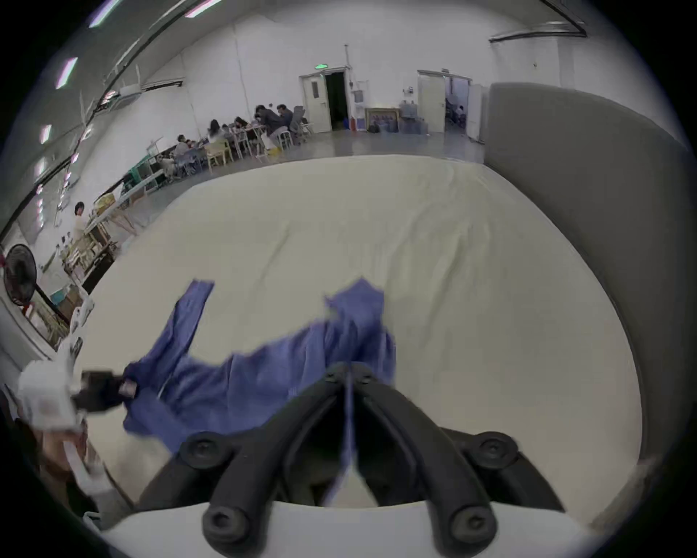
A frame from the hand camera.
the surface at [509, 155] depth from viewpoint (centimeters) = 65.2
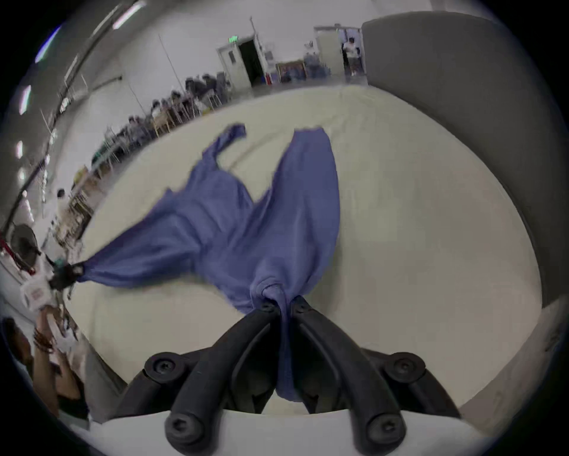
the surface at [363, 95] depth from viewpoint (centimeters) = 62.6
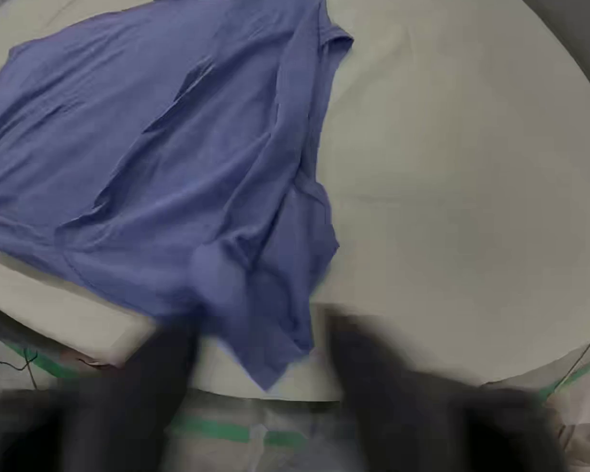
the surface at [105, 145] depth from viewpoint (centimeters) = 18.8
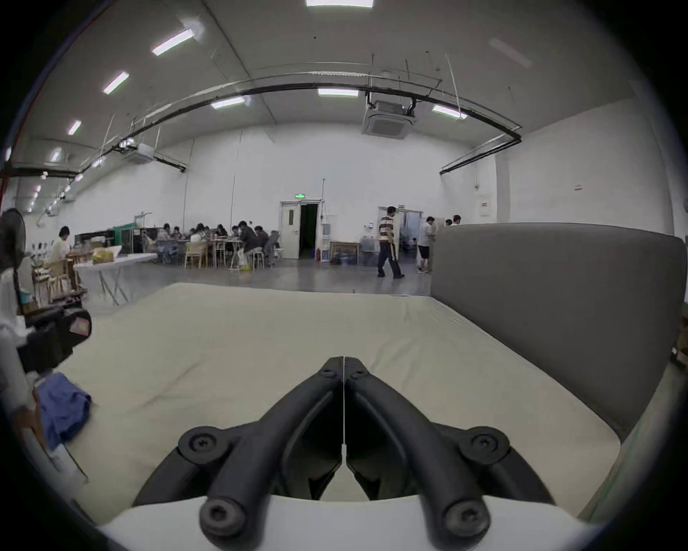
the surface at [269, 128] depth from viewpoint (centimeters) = 570.4
